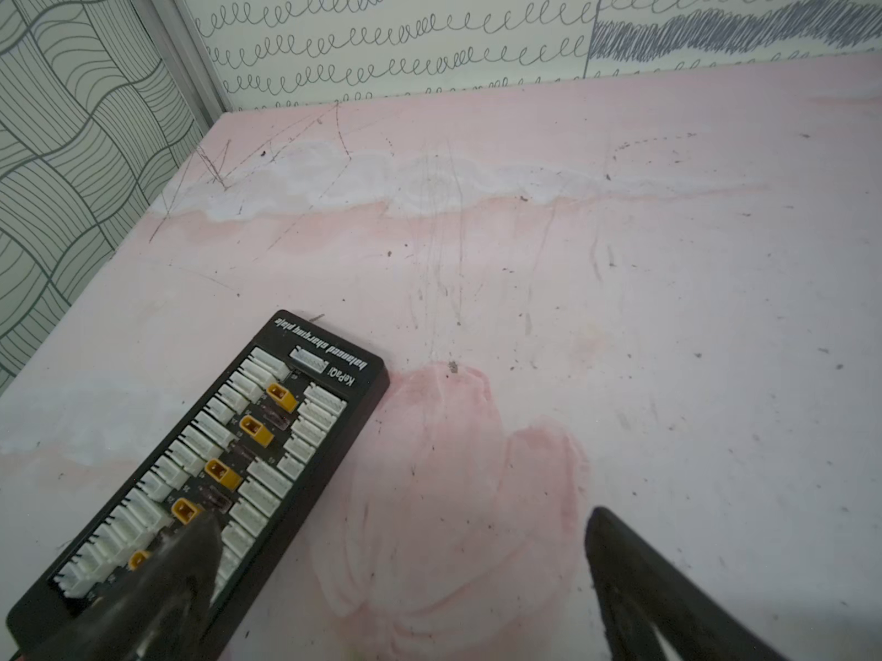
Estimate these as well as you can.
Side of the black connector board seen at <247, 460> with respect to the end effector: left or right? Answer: Left for the black connector board seen at <247, 460>.
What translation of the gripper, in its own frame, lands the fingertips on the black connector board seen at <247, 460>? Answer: Go 0.063 m to the left, 0.026 m down and 0.047 m forward.
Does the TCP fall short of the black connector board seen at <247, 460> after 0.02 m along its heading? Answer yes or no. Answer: yes
